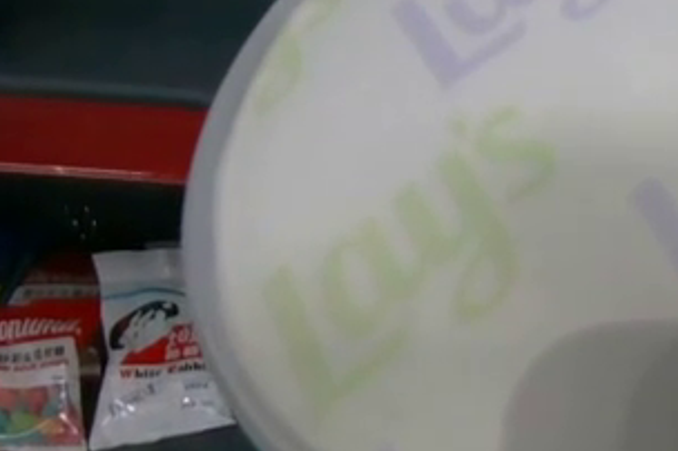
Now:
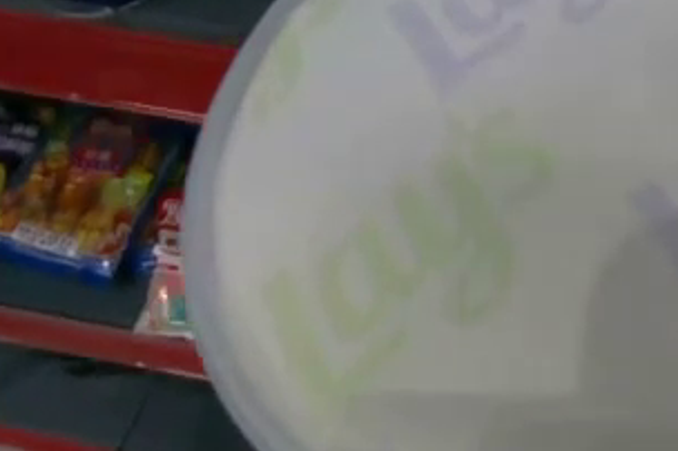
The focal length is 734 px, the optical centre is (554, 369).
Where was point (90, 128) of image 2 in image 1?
out of view
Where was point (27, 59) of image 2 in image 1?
out of view
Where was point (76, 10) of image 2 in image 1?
out of view
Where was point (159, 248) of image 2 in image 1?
out of view
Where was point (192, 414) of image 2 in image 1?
out of view
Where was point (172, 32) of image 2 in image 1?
out of view
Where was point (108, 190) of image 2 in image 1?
out of view
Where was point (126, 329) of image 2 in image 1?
out of view
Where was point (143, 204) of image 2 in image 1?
out of view
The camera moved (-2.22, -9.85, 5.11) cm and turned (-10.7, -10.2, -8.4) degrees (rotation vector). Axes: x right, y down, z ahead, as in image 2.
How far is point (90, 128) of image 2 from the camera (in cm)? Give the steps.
Match in image 1: out of view, so can't triangulate
Depth: about 78.8 cm
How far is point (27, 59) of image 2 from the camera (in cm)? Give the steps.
Match in image 1: out of view, so can't triangulate
Depth: about 35.5 cm
